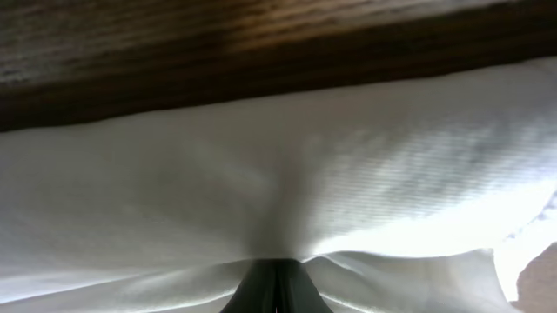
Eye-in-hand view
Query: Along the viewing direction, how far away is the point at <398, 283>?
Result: 107 millimeters
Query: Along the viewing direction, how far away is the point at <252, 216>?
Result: 74 millimeters
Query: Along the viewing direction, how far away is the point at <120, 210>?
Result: 71 millimeters
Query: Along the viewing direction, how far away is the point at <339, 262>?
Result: 103 millimeters
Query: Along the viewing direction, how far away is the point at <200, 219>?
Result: 74 millimeters
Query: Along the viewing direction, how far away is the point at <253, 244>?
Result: 81 millimeters
